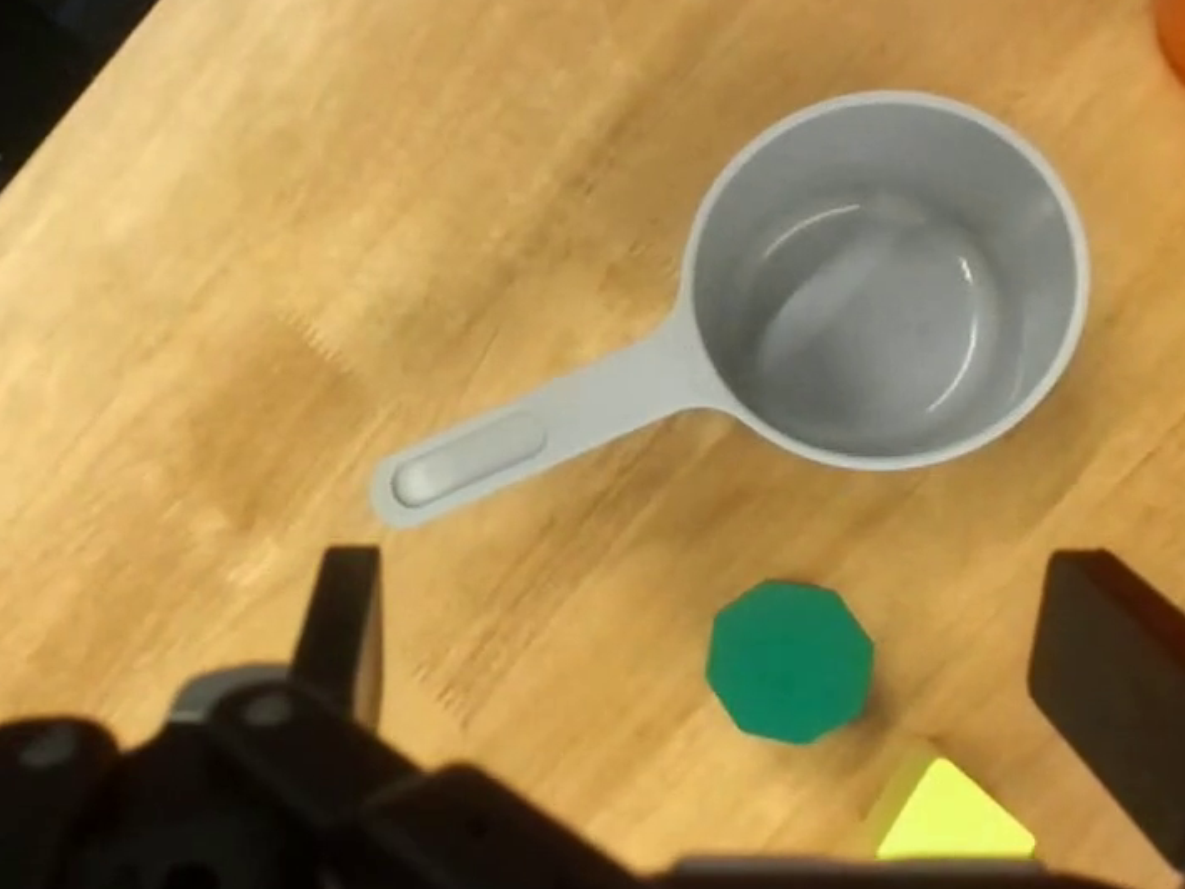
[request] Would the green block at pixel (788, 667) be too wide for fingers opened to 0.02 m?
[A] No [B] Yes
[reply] B
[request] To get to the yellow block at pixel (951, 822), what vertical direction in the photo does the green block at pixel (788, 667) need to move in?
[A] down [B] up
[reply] A
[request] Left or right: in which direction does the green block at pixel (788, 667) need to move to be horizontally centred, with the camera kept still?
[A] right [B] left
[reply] B
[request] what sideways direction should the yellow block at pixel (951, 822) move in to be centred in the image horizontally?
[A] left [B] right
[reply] A
